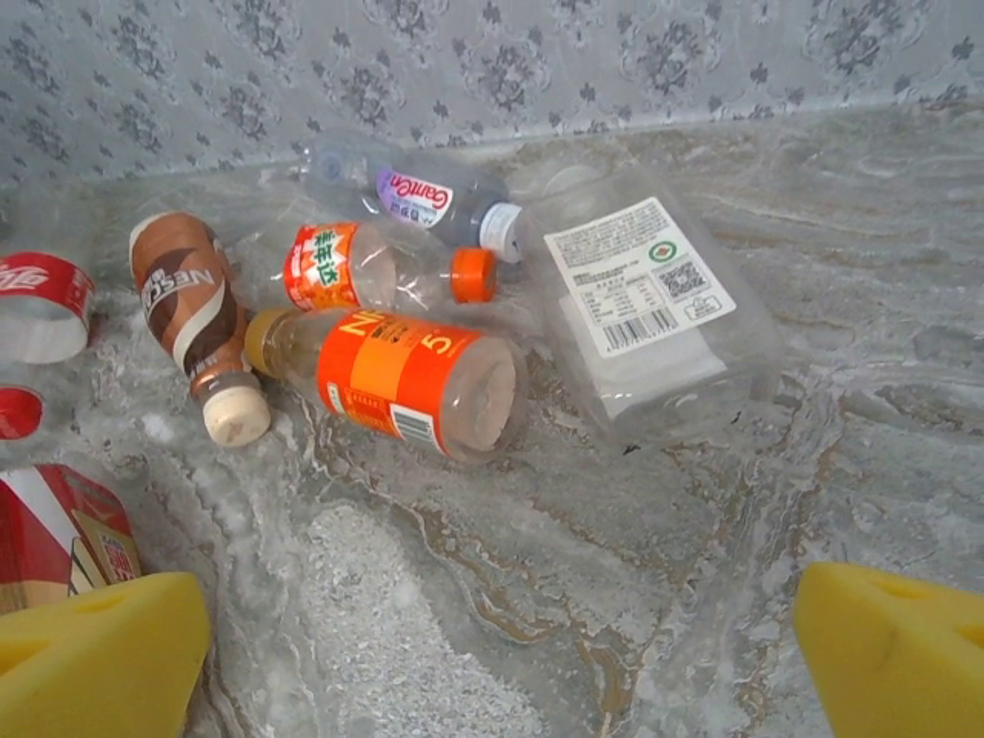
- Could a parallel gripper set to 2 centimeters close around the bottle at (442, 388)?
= No.
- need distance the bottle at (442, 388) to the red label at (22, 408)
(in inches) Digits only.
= 10.8
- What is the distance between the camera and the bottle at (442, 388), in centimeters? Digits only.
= 24.9
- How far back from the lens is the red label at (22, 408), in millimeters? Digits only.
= 349
